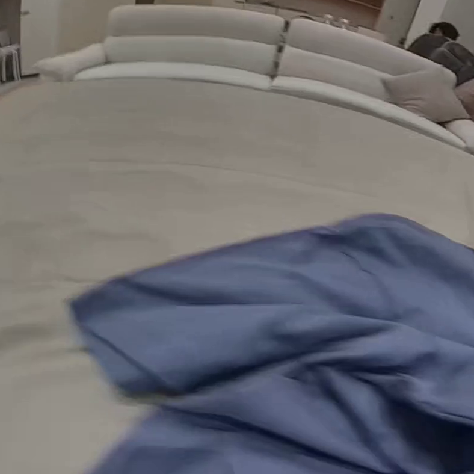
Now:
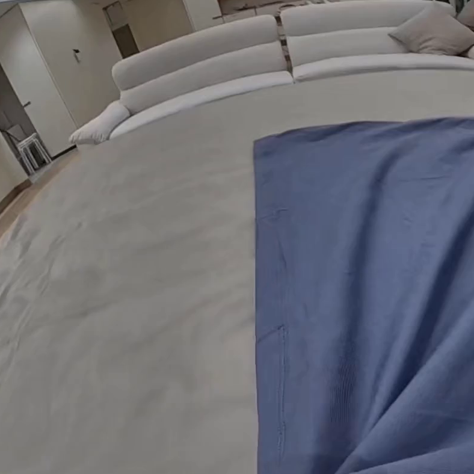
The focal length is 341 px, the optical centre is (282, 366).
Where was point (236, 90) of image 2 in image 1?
[211, 77]
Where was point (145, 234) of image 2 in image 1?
out of view
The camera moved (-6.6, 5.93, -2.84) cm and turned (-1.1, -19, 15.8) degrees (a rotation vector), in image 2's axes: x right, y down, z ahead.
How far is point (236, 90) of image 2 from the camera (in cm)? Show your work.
In image 1: (211, 77)
Lens distortion: too large to triangulate
Depth ≈ 146.1 cm
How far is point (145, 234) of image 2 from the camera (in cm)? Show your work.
In image 1: out of view, so can't triangulate
Depth ≈ 34.8 cm
